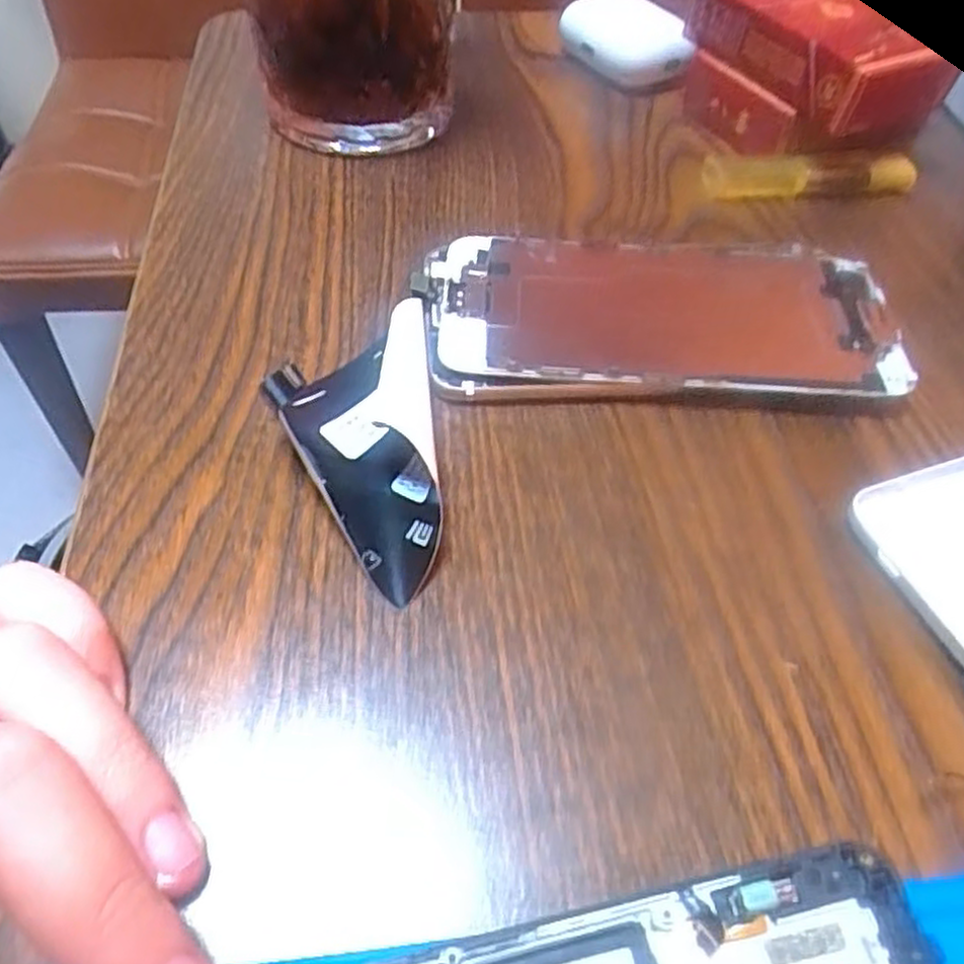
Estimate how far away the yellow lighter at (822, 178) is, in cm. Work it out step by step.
Edges: (699, 178), (918, 177)
Real size ≈ 8.2 cm
Size in the image = sqrt((918 - 699)^2 + (178 - 177)^2) = 219 px
Focal length ≈ 780 px
Depth = focal length * real size / size in the image = 780 * 8.2 / 219 = 29.2 cm
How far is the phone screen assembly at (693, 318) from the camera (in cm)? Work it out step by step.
Edges: (427, 321), (895, 321)
Real size ≈ 14.1 cm
Size in the image = 895 - 427 = 468 px
Depth = focal length * real size / size in the image = 780 * 14.1 / 468 = 23.5 cm
